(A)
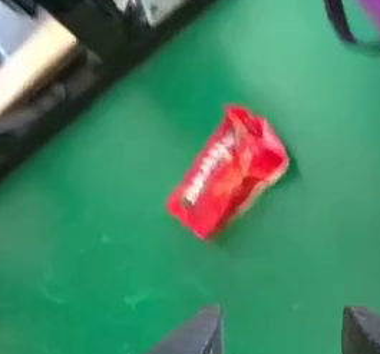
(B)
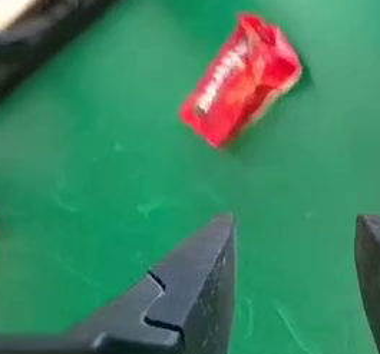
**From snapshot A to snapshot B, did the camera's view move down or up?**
down

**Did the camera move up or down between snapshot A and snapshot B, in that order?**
down

